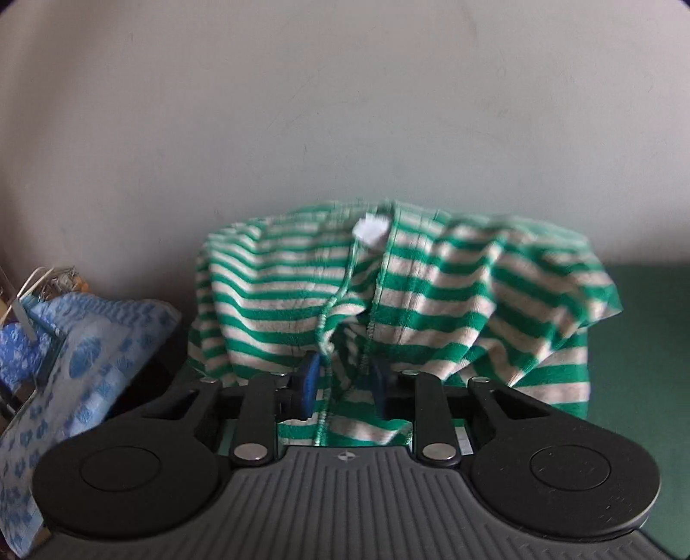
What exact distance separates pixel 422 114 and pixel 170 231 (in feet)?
1.10

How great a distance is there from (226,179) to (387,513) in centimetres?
33.5

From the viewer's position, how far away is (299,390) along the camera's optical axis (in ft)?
0.30

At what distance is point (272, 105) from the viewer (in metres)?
0.26

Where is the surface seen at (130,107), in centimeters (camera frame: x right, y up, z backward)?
(-27.4, 22.3, -28.8)

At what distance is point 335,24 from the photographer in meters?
0.20

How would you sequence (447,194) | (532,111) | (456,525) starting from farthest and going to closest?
(447,194) → (532,111) → (456,525)

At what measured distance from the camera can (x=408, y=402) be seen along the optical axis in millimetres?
88

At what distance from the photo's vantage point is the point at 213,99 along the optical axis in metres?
0.26

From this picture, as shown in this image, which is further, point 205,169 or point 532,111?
point 205,169

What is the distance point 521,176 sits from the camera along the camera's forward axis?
0.23 metres

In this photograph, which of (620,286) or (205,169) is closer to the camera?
(620,286)

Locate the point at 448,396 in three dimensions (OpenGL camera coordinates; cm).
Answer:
(2.9, -3.2, -8.4)

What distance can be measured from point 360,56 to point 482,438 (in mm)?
266

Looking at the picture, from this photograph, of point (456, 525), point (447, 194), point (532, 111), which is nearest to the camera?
point (456, 525)

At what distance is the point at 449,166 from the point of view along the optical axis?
0.24 meters

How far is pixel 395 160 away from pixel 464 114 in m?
0.07

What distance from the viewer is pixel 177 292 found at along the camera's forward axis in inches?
16.92

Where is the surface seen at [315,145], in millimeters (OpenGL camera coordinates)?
(-29, 123, -267)

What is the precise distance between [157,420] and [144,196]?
1.316ft

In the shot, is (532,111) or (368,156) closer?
(532,111)

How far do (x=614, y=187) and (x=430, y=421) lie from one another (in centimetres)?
27.5

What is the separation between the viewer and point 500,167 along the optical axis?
0.752 feet
